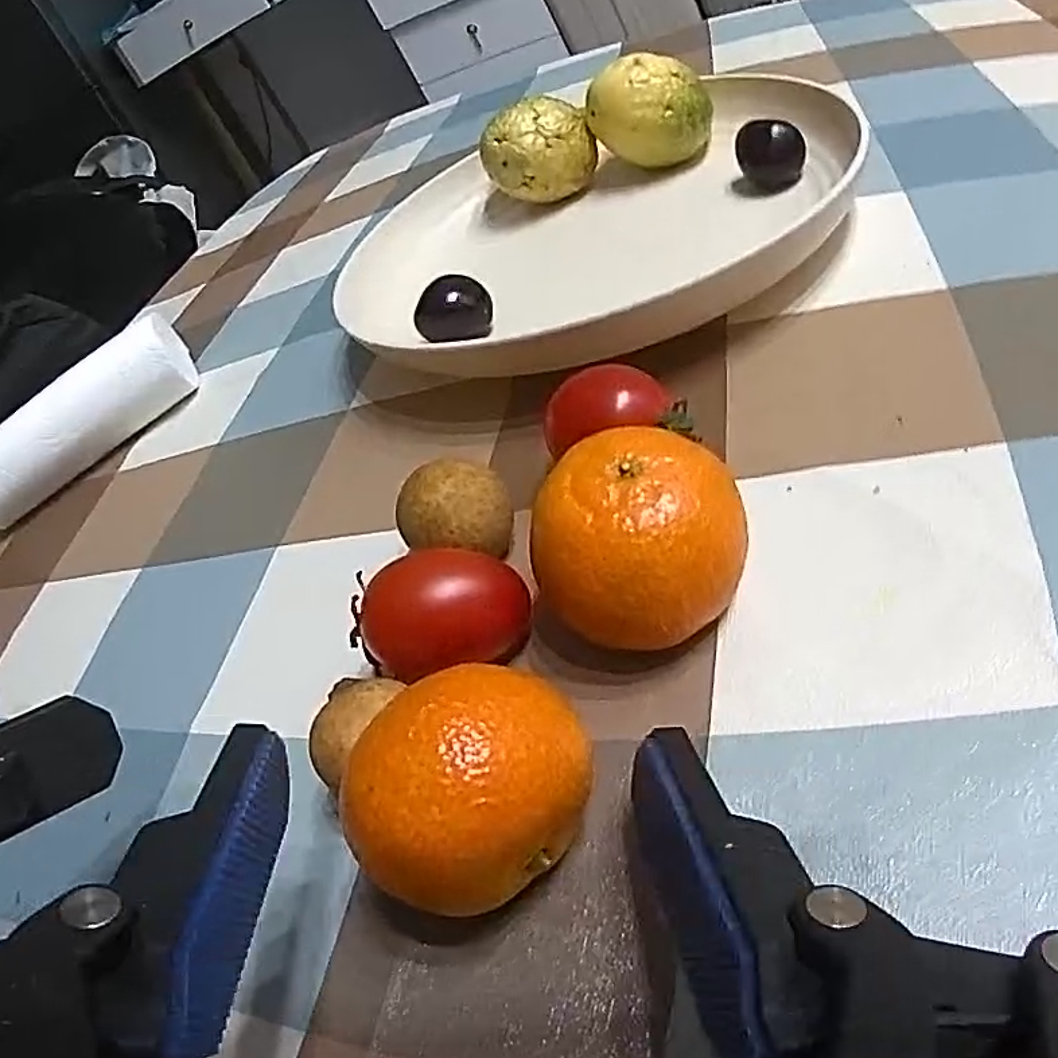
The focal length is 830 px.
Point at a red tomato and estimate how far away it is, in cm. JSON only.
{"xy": [607, 397], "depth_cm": 17.4}
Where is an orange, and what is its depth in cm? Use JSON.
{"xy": [466, 785], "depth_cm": 11.2}
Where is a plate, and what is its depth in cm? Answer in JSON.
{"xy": [615, 269], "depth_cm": 26.0}
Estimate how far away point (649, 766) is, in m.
0.114
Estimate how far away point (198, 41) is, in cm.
157.8
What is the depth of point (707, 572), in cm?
13.8
